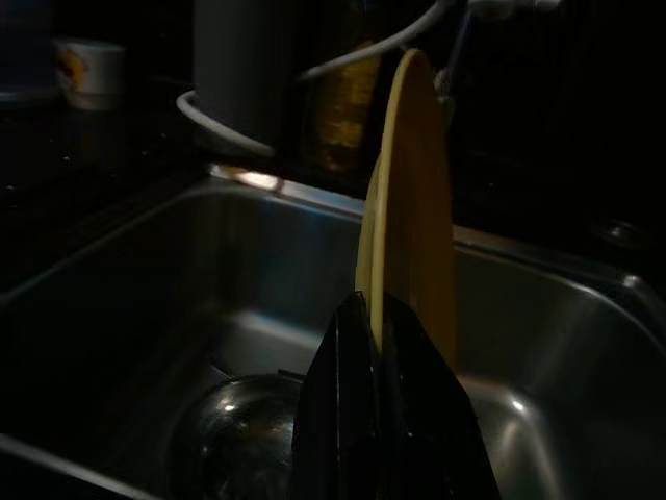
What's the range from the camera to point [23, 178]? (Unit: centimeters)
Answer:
around 31.6 centimeters
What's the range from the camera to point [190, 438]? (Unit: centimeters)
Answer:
around 34.7 centimeters
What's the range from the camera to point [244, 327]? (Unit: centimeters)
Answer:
around 51.8 centimeters
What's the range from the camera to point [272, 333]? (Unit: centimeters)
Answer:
around 52.3 centimeters
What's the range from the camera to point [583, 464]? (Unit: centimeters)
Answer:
around 40.4 centimeters
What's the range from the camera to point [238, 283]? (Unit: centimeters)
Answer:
around 50.3 centimeters
